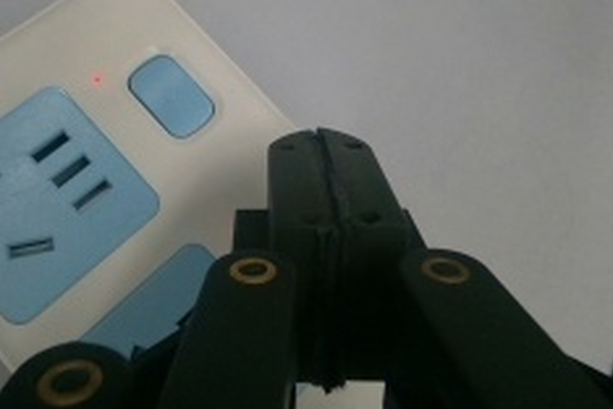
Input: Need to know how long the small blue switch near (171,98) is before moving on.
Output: 1.8 centimeters.
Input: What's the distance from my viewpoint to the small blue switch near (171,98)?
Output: 11.9 centimeters.
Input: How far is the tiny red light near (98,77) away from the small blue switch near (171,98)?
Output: 1.6 centimeters.
